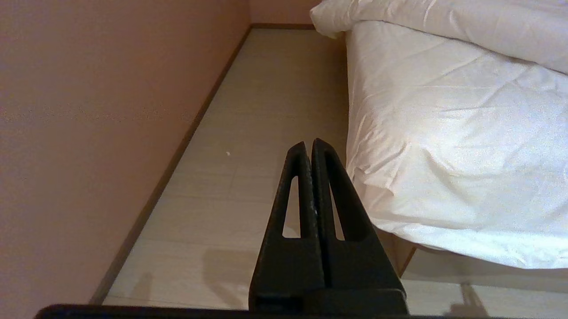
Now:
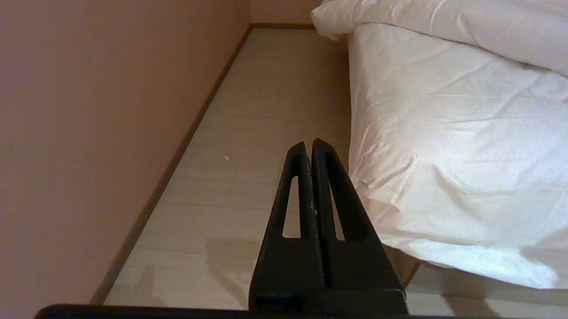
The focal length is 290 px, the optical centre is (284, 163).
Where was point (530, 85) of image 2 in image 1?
[517, 77]
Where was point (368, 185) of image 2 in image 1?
[364, 171]
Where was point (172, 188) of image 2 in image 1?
[175, 182]
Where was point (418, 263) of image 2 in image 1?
[414, 247]
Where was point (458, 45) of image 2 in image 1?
[450, 41]
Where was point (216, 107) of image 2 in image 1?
[217, 104]
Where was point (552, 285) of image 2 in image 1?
[537, 265]
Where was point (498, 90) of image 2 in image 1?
[487, 82]
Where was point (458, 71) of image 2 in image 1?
[449, 65]
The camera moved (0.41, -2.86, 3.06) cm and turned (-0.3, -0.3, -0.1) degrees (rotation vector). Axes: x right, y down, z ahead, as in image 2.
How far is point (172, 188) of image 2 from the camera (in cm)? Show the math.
Same point in image 1: (175, 182)
Lens distortion: small
With the camera's turn undone = (175, 182) rotated by (0.3, 0.3, 0.1) degrees = (177, 180)
Disparity in y = 180 - 188 = -8 px, too small to triangulate
Depth by eye ~ 115.9 cm
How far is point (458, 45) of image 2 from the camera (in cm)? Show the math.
Same point in image 1: (450, 41)
Lens distortion: small
With the camera's turn undone = (450, 41) rotated by (0.3, 0.3, 0.1) degrees = (453, 39)
Disparity in y = 39 - 45 = -6 px, too small to triangulate
Depth by eye ~ 71.9 cm
